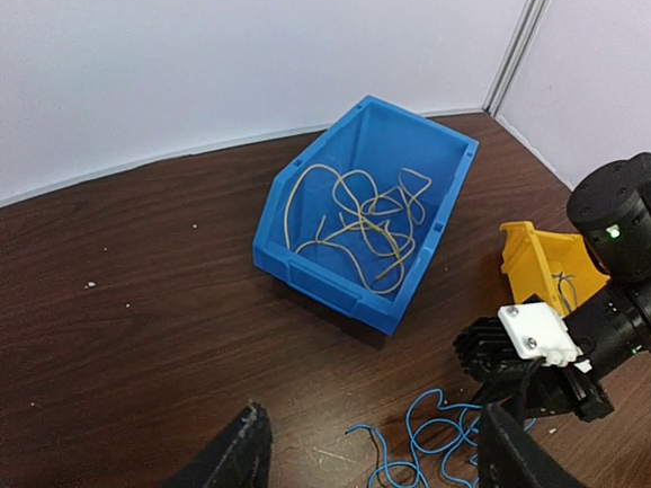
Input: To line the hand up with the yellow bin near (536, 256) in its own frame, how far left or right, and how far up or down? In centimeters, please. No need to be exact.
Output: Move the gripper 17 centimeters right and 10 centimeters down.
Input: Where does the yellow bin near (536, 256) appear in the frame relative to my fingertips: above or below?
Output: In the frame, the yellow bin near (536, 256) is above the fingertips.
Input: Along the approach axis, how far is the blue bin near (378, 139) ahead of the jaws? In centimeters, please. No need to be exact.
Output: 42 centimeters more.
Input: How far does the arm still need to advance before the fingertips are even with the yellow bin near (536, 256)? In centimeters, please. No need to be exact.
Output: It's 27 centimeters.
